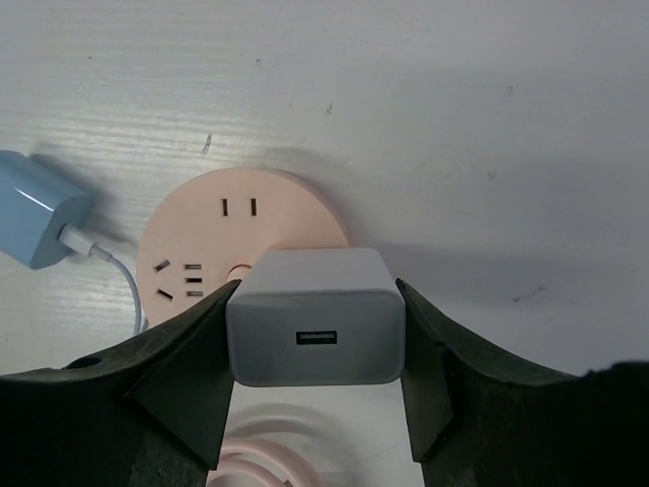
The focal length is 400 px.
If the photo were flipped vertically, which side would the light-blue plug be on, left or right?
left
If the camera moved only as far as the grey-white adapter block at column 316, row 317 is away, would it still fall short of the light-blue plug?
yes
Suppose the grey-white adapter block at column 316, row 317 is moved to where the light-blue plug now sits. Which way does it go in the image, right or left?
left
